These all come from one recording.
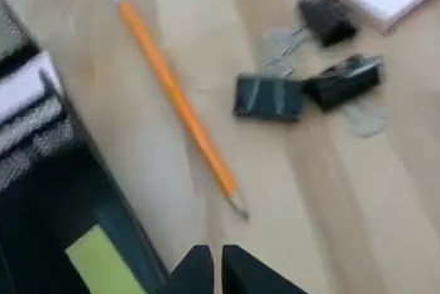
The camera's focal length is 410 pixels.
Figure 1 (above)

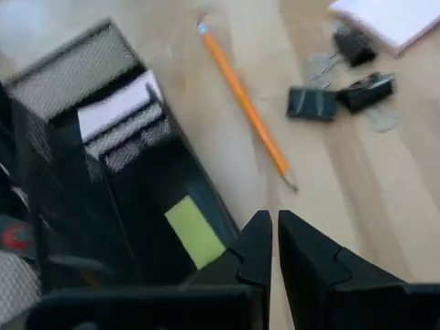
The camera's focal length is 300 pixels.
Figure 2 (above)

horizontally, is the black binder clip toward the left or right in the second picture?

right

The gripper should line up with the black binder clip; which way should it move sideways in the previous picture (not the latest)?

right

